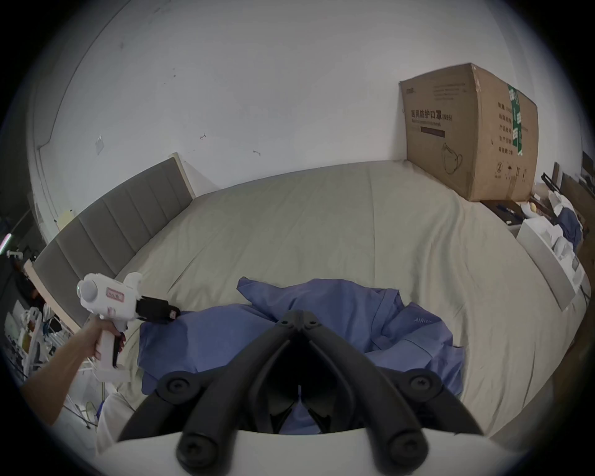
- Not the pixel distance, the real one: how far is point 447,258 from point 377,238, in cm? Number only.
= 16.4
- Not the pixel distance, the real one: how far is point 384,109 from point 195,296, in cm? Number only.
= 119.9
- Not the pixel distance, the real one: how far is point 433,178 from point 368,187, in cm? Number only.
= 33.4
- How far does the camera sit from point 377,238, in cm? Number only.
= 37.4
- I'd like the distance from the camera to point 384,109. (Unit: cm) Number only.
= 74.6
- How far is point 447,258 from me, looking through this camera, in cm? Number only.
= 27.3
